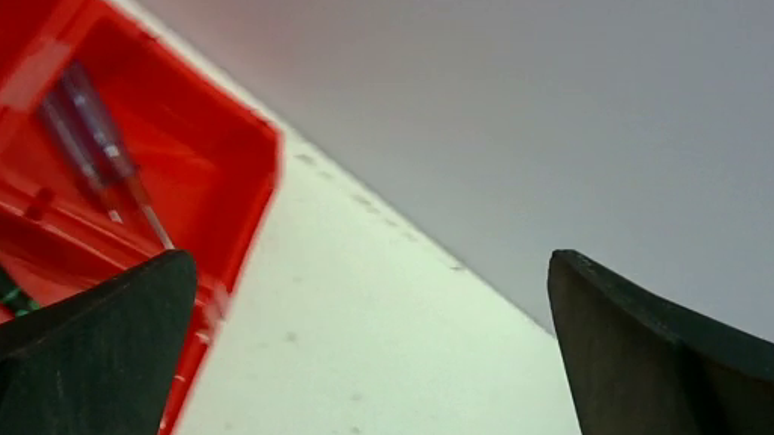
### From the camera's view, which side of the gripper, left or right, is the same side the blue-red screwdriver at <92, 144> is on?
left

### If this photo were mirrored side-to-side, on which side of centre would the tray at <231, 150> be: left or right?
right

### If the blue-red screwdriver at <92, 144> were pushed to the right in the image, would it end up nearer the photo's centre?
yes

